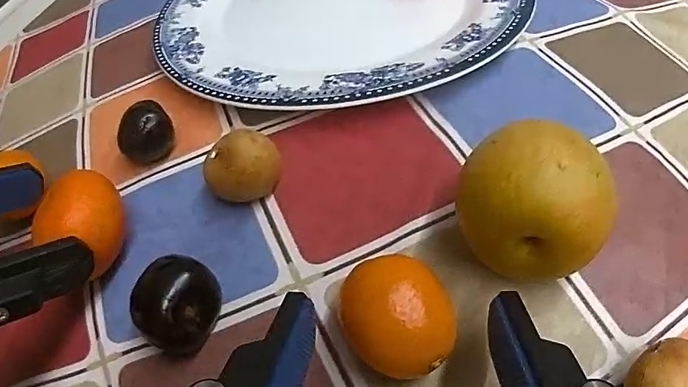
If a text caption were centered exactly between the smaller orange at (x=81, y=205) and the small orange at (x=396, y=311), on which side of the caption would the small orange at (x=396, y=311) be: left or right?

right

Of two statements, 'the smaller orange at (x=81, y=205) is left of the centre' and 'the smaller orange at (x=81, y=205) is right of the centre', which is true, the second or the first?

the first

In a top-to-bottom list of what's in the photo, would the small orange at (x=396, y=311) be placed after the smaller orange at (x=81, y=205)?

yes

